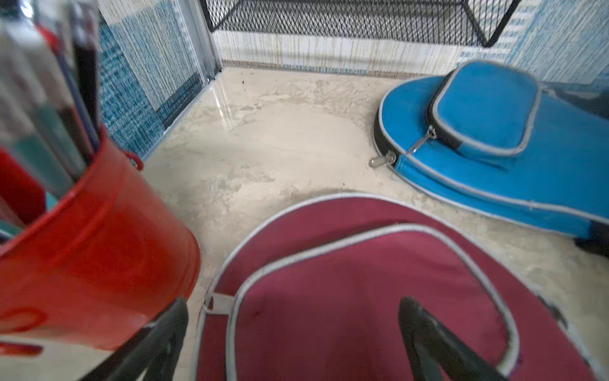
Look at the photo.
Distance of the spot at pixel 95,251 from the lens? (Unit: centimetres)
9.3
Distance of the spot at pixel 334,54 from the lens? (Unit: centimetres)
37.2
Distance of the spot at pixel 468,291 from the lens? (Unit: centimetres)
13.2
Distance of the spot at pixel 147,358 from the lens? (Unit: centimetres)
6.8
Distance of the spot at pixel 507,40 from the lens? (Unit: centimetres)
31.2
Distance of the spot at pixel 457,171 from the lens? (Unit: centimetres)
18.7
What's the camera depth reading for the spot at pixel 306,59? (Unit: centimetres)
38.4
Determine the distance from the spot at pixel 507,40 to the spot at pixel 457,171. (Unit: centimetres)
28.2
